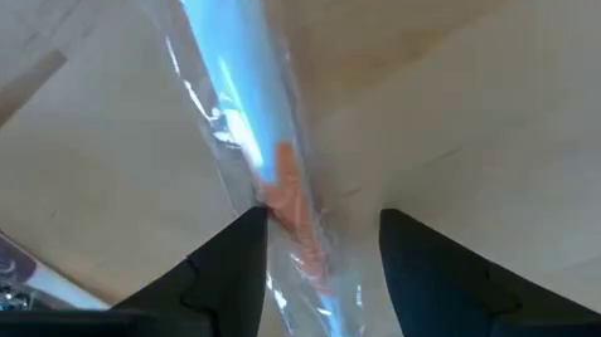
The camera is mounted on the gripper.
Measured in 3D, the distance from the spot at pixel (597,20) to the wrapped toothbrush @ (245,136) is 7.7 cm.
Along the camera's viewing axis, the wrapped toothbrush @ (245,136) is 9.6 cm out.
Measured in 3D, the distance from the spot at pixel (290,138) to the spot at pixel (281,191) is 1.6 cm.
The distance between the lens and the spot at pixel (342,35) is 8.3 cm.
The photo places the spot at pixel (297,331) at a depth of 14.6 cm.
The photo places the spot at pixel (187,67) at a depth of 8.5 cm.
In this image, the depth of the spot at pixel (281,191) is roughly 10.4 cm.
